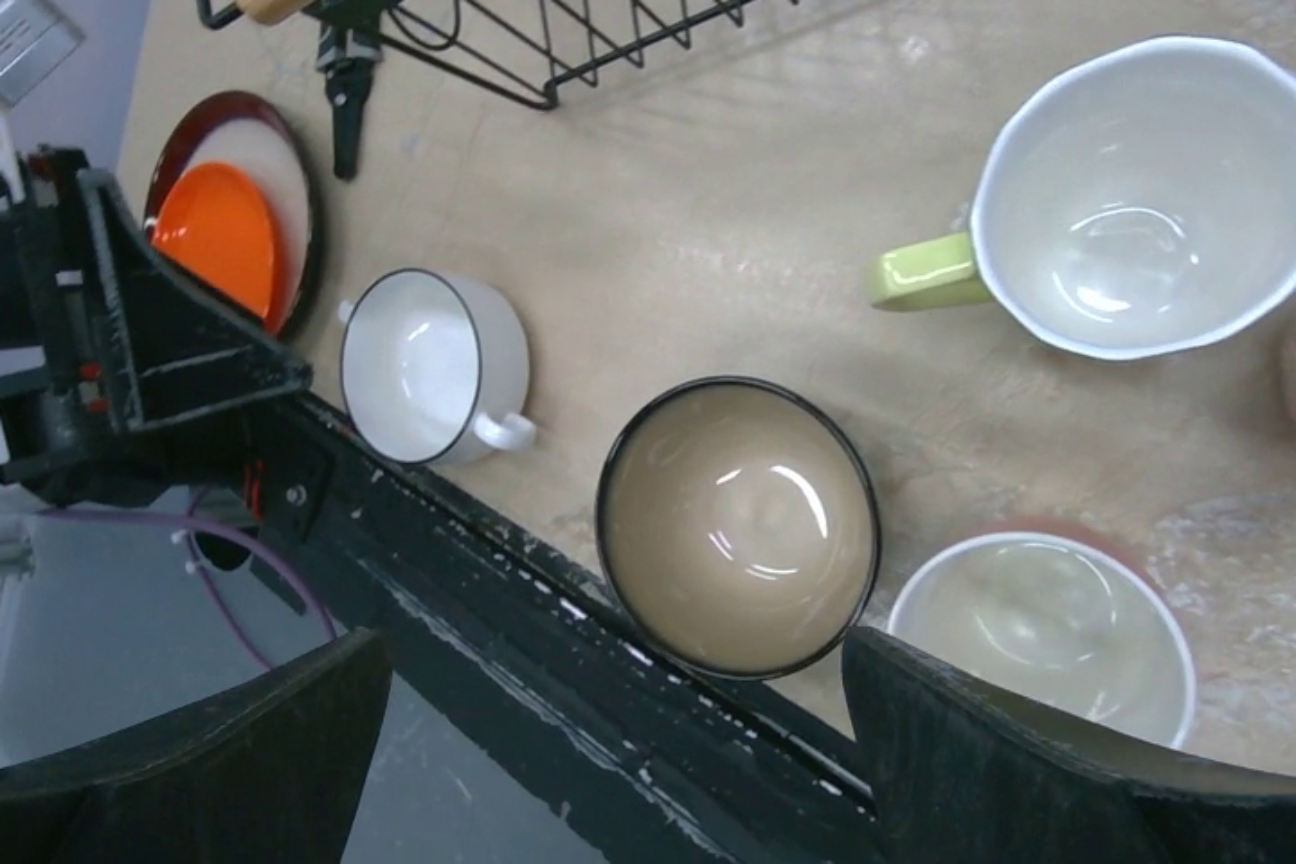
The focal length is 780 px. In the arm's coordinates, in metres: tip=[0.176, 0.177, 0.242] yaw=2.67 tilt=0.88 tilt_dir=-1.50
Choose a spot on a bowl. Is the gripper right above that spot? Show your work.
Bowl: pixel (738, 513)
Where the gripper would land: (890, 518)
Gap right in the image: about -0.071 m
Gap up in the image: about -0.001 m
Image right, in the arm's axes = (cos(yaw), sin(yaw)) = (cos(2.67), sin(2.67)) = (-0.891, 0.454)
Image up, in the arm's axes = (-sin(yaw), cos(yaw)) = (-0.454, -0.891)
Move = gap right * image right + gap up * image up = -0.071 * (-0.891, 0.454) + (-0.001) * (-0.454, -0.891) = (0.064, -0.031) m
Goal = tip + move = (0.176, 0.177) + (0.064, -0.031) = (0.240, 0.146) m
Distance to move = sqrt(0.064^2 + (-0.031)^2) = 0.071 m
Lined up (within 0.02 m)? 0.071 >= 0.02, so no
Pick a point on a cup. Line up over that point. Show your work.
Cup: pixel (1156, 198)
Where the gripper would land: (890, 518)
Gap right in the image: about 0.096 m
Gap up in the image: about 0.112 m
Image right, in the arm's axes = (cos(yaw), sin(yaw)) = (cos(2.67), sin(2.67)) = (-0.891, 0.454)
Image up, in the arm's axes = (-sin(yaw), cos(yaw)) = (-0.454, -0.891)
Move = gap right * image right + gap up * image up = 0.096 * (-0.891, 0.454) + 0.112 * (-0.454, -0.891) = (-0.136, -0.056) m
Goal = tip + move = (0.176, 0.177) + (-0.136, -0.056) = (0.040, 0.121) m
Distance to move = sqrt((-0.136)^2 + (-0.056)^2) = 0.147 m
Lined up already (within 0.02 m)? 0.147 >= 0.02, so no
